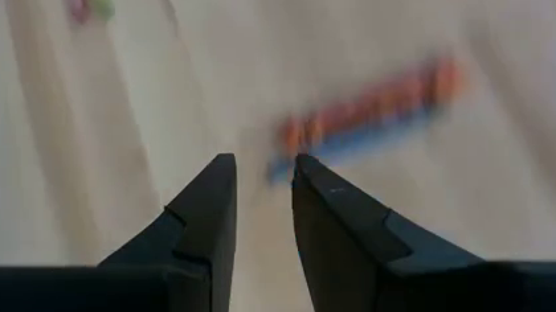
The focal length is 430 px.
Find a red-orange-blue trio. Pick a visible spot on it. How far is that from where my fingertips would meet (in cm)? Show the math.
Where the fingertips would meet: pixel (273, 178), depth ≈ 10.9 cm
Red-orange-blue trio: pixel (397, 106), depth ≈ 20.1 cm
Forward = object depth - fingertip depth = 20.1 - 10.9 = 9.2 cm
Right of the fingertips ≈ 6.7 cm
Down from the fingertips ≈ -1.8 cm
Straight-line distance = √(forward² + right² + down²) = √(9.2² + 6.7² + (-1.8)²) = 11.5 cm
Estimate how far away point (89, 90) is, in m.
0.276
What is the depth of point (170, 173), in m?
0.244
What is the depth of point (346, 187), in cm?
8.6
